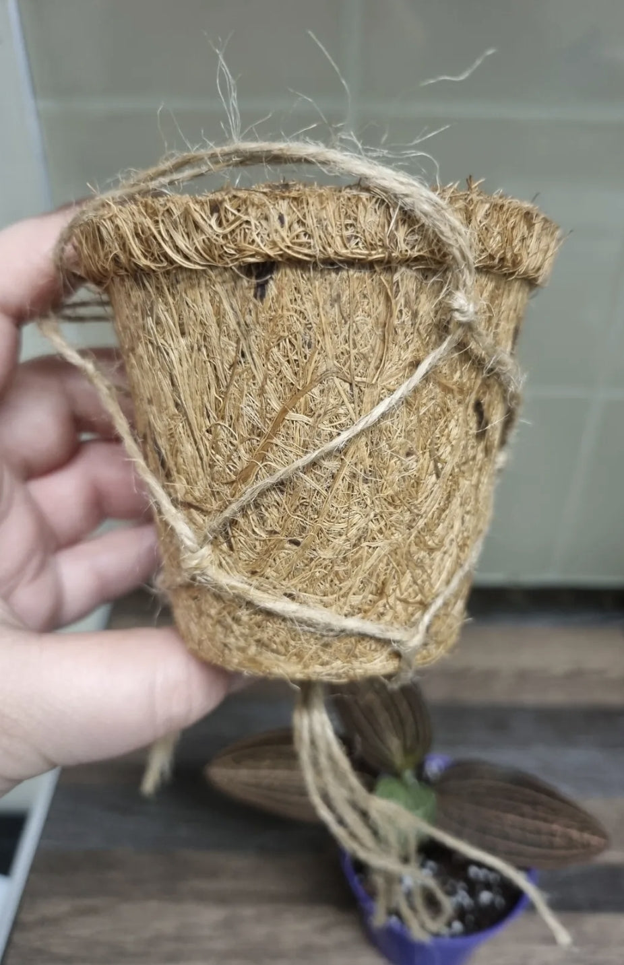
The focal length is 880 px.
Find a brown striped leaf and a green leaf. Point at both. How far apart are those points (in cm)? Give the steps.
Brown striped leaf: pixel (516, 817), depth ≈ 27.3 cm
Green leaf: pixel (409, 795), depth ≈ 27.5 cm
Offset in the image plane ≈ 3.4 cm
Depth offset = 27.5 - 27.3 = 0.2 cm
Total distance = √(offset in the image plane² + depth offset²) = √(3.4² + 0.2²) = 3.4 cm
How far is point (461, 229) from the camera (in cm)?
18.4
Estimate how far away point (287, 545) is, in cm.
20.7
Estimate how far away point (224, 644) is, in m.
0.221
